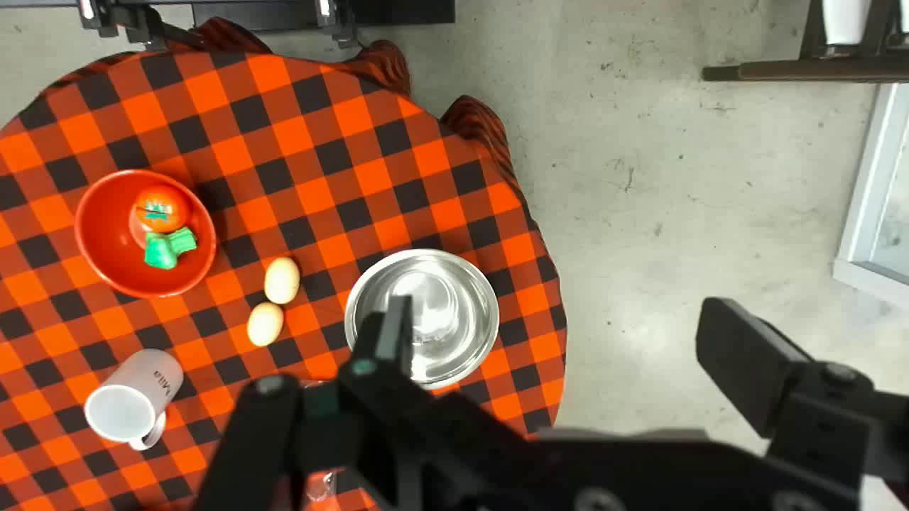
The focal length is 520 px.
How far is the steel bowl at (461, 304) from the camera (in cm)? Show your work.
True size: about 19.1 cm
Edge pixels: (360, 277), (490, 349)
Apparent size = sqrt((490 - 360)^2 + (349 - 277)^2) = 149 px
Distance from the camera = focal length * true size / apparent size = 520 * 19.1 / 149 = 66.7 cm
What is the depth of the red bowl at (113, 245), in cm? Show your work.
True size: about 15.4 cm
Edge pixels: (101, 278), (189, 190)
Apparent size = sqrt((189 - 101)^2 + (278 - 190)^2) = 124 px
Distance from the camera = focal length * true size / apparent size = 520 * 15.4 / 124 = 64.6 cm
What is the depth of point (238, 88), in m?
0.637
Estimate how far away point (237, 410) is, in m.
0.100
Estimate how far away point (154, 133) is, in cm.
64.3
